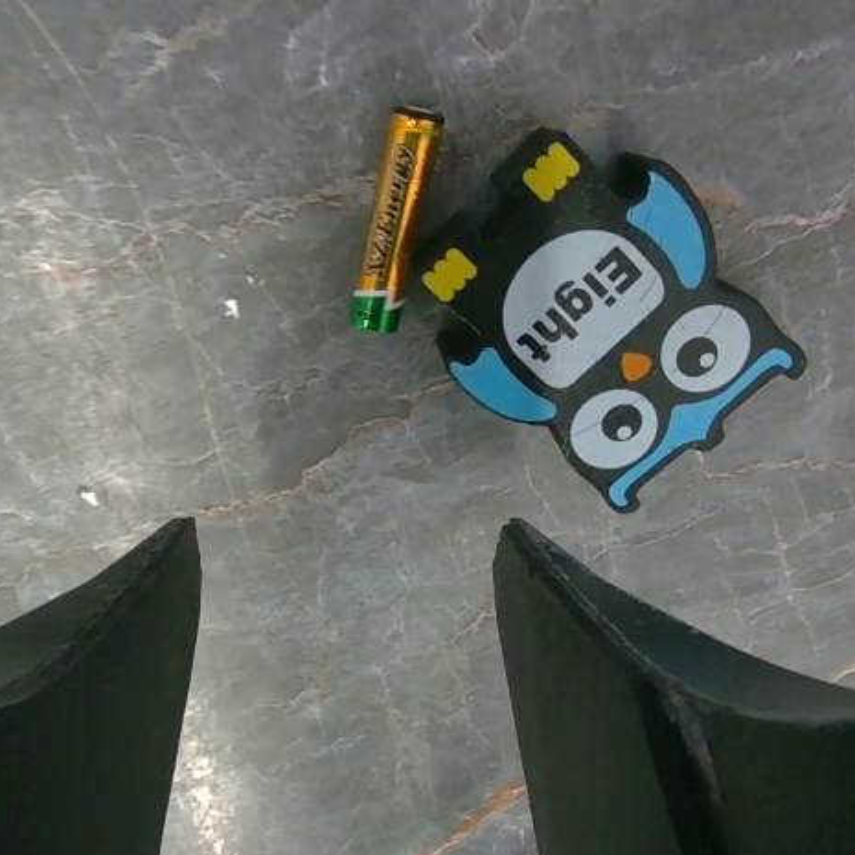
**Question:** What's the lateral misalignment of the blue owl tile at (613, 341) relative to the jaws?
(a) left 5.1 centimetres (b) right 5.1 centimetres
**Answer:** (b) right 5.1 centimetres

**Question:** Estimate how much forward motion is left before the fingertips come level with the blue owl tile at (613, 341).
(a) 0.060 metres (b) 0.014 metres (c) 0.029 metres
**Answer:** (c) 0.029 metres

